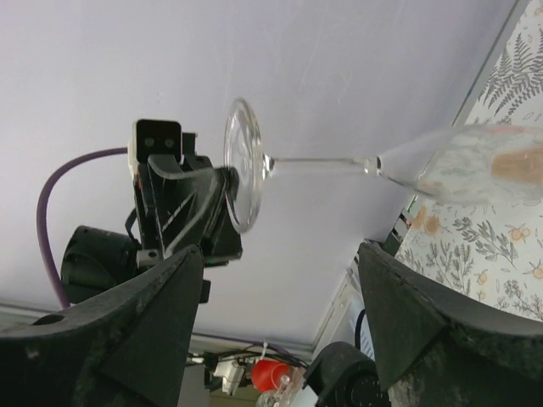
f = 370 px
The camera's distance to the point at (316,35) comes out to 522 mm.
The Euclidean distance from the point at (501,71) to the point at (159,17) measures 450 mm.
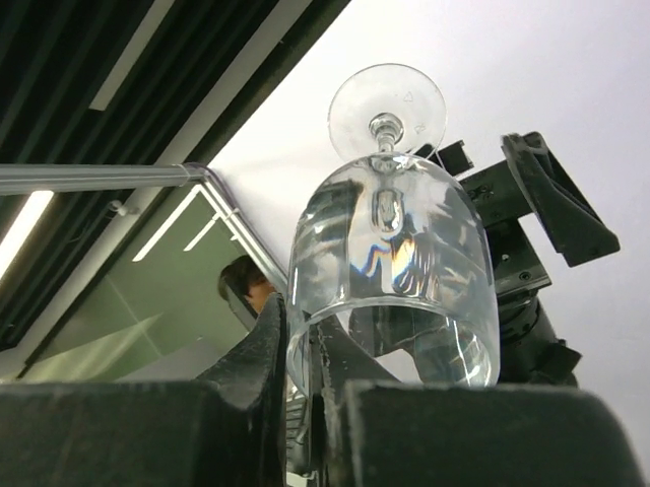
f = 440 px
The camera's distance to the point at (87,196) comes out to 2765 mm.
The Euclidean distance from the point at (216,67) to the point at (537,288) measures 2585 mm.
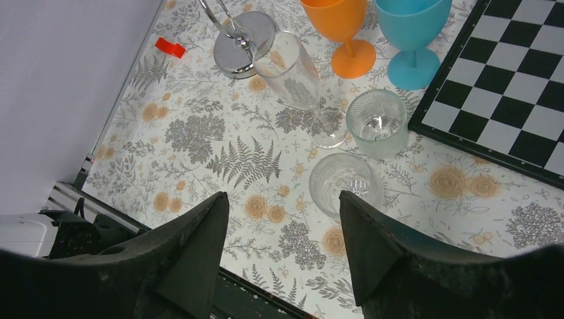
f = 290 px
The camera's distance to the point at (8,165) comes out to 637 mm.
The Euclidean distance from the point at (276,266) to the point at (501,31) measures 462 mm.
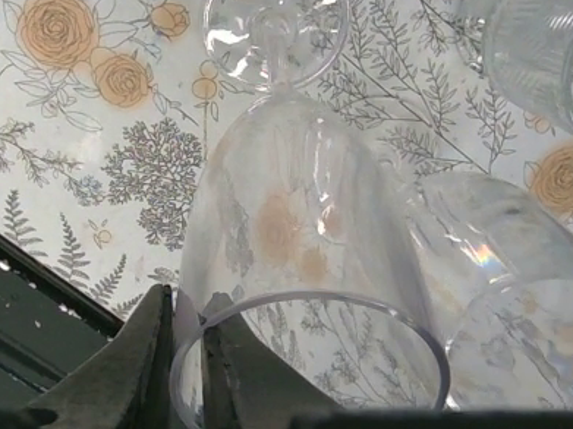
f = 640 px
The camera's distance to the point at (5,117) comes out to 317 mm.
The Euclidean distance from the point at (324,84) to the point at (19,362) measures 248 mm.
